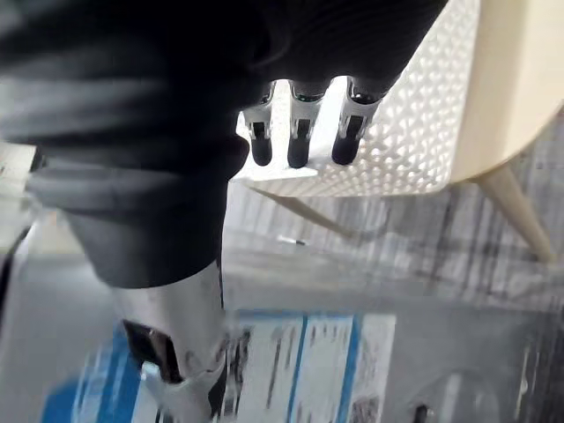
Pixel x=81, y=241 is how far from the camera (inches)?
That's 2 inches.
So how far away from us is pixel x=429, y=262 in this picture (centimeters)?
Estimated at 61 centimeters.
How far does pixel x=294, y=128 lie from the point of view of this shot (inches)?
About 6 inches.
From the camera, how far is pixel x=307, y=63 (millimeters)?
That's 60 millimeters.
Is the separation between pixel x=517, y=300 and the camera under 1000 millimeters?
Yes.
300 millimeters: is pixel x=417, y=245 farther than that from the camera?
Yes.
